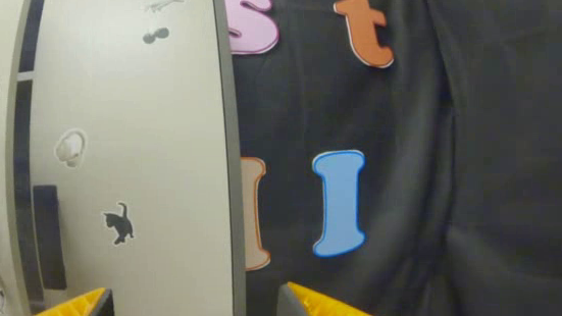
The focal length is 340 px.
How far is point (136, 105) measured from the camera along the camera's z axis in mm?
391

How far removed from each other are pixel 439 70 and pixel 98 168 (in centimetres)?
104.4

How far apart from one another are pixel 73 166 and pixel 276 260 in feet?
1.938

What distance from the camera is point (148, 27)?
408 millimetres

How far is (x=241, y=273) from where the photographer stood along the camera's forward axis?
40.6 centimetres

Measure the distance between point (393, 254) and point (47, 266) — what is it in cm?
87.8

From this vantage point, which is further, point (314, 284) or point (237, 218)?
point (314, 284)

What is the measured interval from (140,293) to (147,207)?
0.135m

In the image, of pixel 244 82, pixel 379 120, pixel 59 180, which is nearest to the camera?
pixel 59 180

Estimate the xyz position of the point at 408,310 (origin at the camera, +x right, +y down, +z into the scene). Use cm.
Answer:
(47.7, 57.3, 96.2)

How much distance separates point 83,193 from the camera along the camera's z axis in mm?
359

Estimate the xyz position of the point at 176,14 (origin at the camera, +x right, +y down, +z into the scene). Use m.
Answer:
(-0.141, -0.243, 0.423)

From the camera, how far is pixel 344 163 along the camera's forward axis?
0.869 meters

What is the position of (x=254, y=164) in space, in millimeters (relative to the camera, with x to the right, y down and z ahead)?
(-64, 18, 796)

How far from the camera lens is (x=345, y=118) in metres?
0.879

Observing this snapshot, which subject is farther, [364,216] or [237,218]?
[364,216]

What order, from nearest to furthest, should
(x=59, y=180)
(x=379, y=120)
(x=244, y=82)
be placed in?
(x=59, y=180)
(x=244, y=82)
(x=379, y=120)

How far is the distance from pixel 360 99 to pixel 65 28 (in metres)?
0.755

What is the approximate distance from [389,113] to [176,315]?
0.808 metres

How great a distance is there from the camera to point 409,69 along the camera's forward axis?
0.961 m

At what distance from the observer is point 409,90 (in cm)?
95.2

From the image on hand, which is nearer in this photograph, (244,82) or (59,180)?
(59,180)

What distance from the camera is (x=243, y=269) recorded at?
1.336ft
